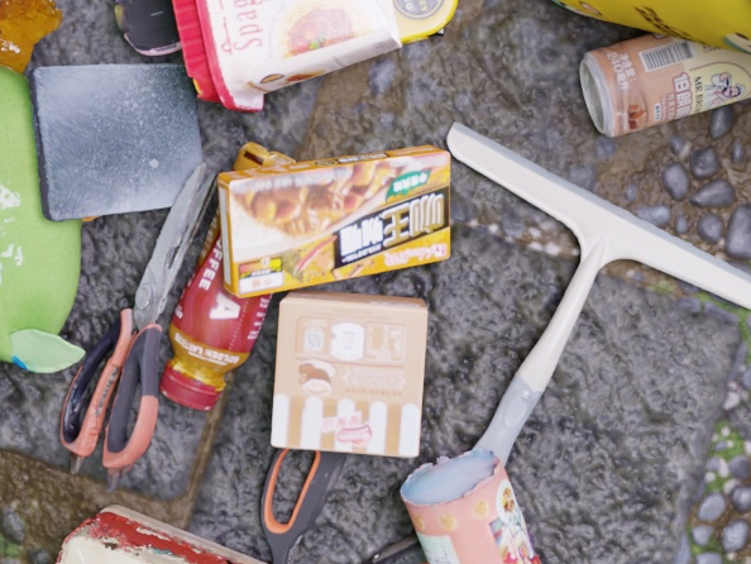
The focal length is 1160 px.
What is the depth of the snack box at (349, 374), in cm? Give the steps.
Opposite edges: (348, 293), (349, 454)
True size parallel to the image plane ≈ 10.5 cm
Size in pixels = sqrt((349 - 348)^2 + (454 - 293)^2) = 161 px
Depth = focal length * true size / size in pixels = 1160 * 10.5 / 161 = 75.7 cm
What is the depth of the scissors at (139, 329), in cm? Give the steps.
Opposite edges: (203, 163), (112, 487)
True size parallel to the image plane ≈ 21.8 cm
Size in pixels = sqrt((203 - 112)^2 + (487 - 163)^2) = 337 px
Depth = focal length * true size / size in pixels = 1160 * 21.8 / 337 = 75.0 cm
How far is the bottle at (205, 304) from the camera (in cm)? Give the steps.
Opposite edges: (284, 154), (183, 405)
True size parallel to the image plane ≈ 17.8 cm
Size in pixels = sqrt((284 - 183)^2 + (405 - 154)^2) = 271 px
Depth = focal length * true size / size in pixels = 1160 * 17.8 / 271 = 76.2 cm
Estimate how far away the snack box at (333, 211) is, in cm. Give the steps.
Opposite edges: (220, 220), (449, 217)
True size parallel to the image plane ≈ 14.6 cm
Size in pixels = sqrt((449 - 220)^2 + (220 - 217)^2) = 229 px
Depth = focal length * true size / size in pixels = 1160 * 14.6 / 229 = 74.0 cm
